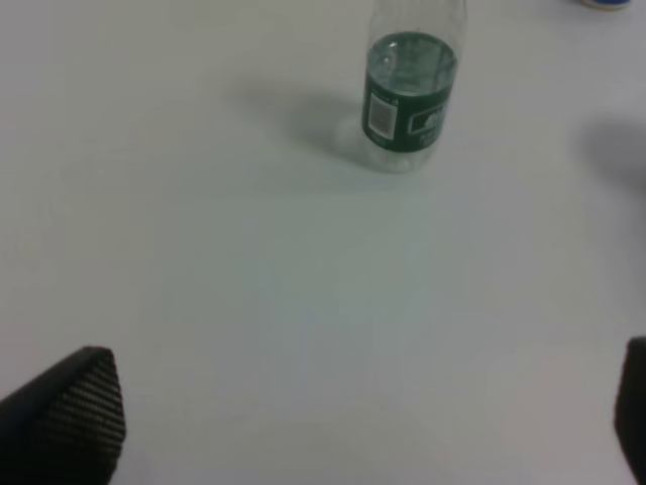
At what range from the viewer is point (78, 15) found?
49.1 cm

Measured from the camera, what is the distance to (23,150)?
15.97 inches

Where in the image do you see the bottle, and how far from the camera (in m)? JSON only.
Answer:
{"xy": [409, 96], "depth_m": 0.340}

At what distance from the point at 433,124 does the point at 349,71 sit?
120 millimetres

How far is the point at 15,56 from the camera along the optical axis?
46.0 centimetres

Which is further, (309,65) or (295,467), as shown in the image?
(309,65)

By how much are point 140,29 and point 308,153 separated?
185 millimetres

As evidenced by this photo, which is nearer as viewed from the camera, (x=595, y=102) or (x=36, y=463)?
(x=36, y=463)

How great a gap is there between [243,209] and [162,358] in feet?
0.350

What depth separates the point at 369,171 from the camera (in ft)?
1.324

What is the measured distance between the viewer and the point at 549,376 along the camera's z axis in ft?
1.063

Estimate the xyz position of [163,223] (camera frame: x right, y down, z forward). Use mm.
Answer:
(-101, -13, 375)

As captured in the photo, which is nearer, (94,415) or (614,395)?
(94,415)

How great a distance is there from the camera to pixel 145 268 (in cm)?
35.6

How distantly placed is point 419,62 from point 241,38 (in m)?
0.199

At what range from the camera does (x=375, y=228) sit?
1.236 ft

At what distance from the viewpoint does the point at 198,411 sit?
1.007 ft

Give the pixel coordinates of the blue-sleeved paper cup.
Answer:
[608,3]

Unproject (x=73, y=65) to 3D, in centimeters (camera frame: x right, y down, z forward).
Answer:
(-18.8, -13.3, 45.5)
